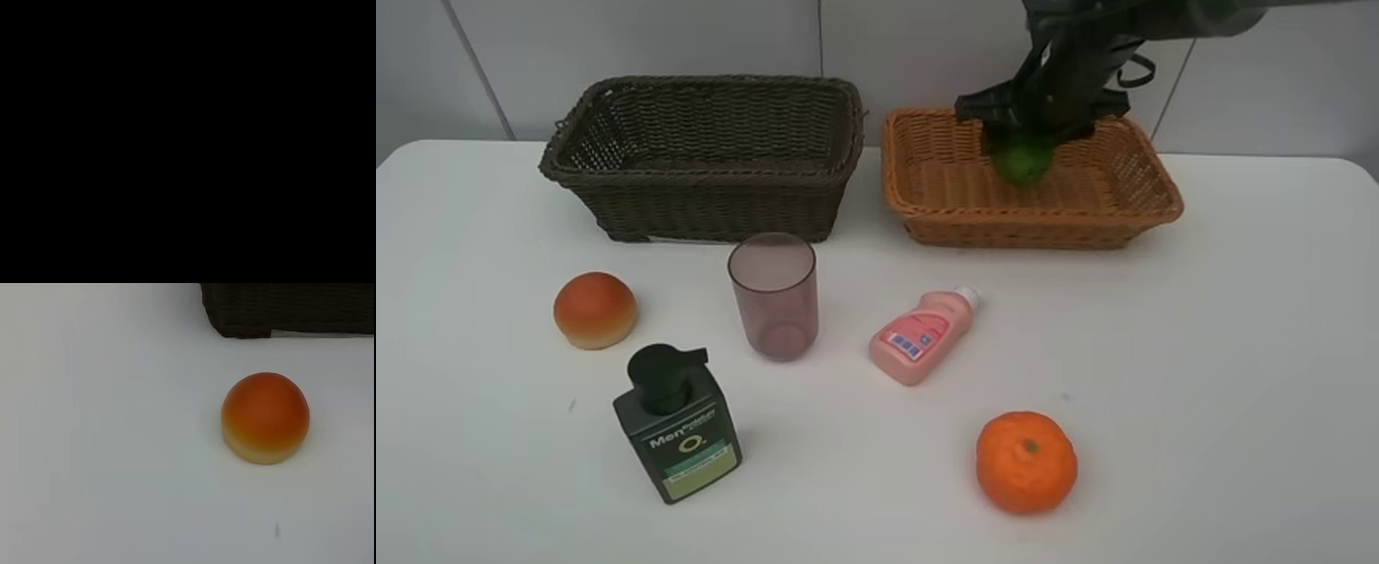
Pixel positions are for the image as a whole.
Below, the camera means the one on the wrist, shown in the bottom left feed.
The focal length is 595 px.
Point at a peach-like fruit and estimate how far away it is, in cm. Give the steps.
Location: (265, 416)
Opposite edges: (265, 373), (265, 464)
Size in pixels = 464 - 373 = 91 px
Actual size ≈ 6.8 cm
Depth = focal length * actual size / size in pixels = 595 * 6.8 / 91 = 44.5 cm
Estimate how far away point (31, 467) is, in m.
0.448
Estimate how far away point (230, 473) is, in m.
0.448
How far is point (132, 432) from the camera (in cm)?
47.0
